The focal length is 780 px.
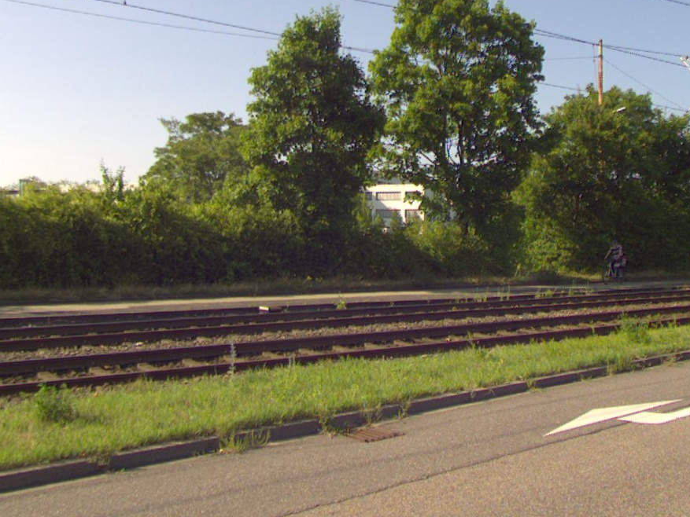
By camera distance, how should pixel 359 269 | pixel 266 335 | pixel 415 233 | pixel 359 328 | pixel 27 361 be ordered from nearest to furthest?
pixel 27 361
pixel 266 335
pixel 359 328
pixel 359 269
pixel 415 233

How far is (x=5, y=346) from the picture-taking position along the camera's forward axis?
37.2ft

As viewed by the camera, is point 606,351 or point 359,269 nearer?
point 606,351

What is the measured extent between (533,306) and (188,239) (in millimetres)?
10492

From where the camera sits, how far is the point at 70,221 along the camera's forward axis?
2110 cm

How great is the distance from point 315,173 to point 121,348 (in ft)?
50.4

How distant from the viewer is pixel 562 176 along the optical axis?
36275 mm

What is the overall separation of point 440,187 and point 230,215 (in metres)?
9.53

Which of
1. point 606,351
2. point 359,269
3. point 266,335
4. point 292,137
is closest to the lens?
point 606,351

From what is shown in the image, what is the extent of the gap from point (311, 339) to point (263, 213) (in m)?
13.7

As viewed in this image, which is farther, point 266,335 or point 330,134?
point 330,134

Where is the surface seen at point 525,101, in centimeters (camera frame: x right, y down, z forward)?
(688, -577, 3014)

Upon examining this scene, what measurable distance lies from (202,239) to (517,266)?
1513cm

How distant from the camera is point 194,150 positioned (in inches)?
3005

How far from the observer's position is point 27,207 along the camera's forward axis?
20.7 metres

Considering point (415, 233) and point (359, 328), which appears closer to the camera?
point (359, 328)

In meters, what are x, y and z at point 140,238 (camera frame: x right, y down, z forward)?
(-5.98, -0.57, 22.44)

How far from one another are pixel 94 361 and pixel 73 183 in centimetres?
1418

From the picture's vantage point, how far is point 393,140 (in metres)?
29.3

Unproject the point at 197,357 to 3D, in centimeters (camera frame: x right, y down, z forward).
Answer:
(-211, 136, 1113)

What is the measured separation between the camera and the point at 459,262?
31142mm

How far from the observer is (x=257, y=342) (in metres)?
11.8

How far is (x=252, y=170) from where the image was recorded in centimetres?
2765
